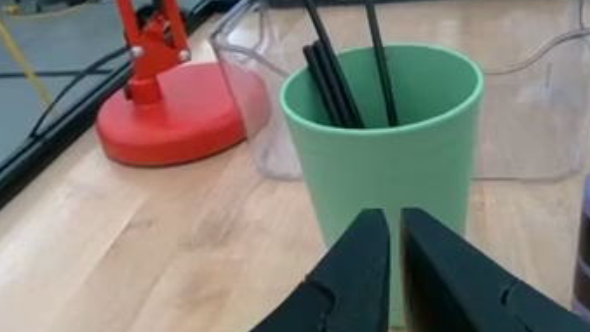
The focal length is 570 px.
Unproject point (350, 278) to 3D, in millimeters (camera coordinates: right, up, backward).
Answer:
(7, -15, -75)

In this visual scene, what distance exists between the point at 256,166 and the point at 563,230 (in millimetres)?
213

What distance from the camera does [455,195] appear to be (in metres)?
0.230

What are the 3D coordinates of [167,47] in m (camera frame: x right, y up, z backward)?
(-0.105, 0.099, -0.471)

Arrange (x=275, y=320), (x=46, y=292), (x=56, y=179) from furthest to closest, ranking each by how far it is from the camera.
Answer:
(x=56, y=179) > (x=46, y=292) > (x=275, y=320)

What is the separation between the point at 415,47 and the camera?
26.0 cm

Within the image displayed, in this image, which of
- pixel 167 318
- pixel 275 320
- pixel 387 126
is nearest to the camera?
pixel 275 320

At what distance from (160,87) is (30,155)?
116 mm

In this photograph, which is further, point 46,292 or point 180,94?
point 180,94

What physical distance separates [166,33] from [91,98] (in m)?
0.119

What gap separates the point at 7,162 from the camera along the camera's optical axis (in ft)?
1.518

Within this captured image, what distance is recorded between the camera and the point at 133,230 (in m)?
0.393

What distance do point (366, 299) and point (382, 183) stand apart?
15.0 cm

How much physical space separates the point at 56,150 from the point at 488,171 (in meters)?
0.354

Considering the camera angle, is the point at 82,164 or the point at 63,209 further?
the point at 82,164

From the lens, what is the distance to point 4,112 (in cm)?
280.1

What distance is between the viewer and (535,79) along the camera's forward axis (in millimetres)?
311

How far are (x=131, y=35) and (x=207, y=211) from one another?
0.167 meters

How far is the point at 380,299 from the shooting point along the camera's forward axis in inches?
2.80

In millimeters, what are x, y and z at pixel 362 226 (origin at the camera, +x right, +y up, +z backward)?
(12, -10, -96)

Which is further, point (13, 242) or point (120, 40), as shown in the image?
point (120, 40)

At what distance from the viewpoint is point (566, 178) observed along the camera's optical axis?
35.5 cm

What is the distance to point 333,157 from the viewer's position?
22.2cm
